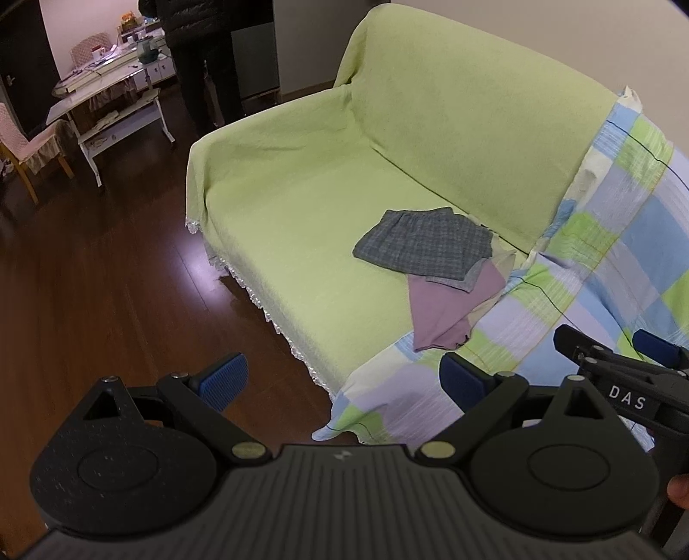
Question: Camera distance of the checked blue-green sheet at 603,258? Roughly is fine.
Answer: around 546 millimetres

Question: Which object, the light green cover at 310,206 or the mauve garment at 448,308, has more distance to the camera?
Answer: the light green cover

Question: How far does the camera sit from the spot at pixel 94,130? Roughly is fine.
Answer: around 1392 millimetres

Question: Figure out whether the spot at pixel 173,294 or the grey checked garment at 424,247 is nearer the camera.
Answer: the grey checked garment at 424,247

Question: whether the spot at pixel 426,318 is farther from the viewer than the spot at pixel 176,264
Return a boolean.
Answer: false

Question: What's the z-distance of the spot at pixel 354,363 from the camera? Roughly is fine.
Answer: around 601 millimetres

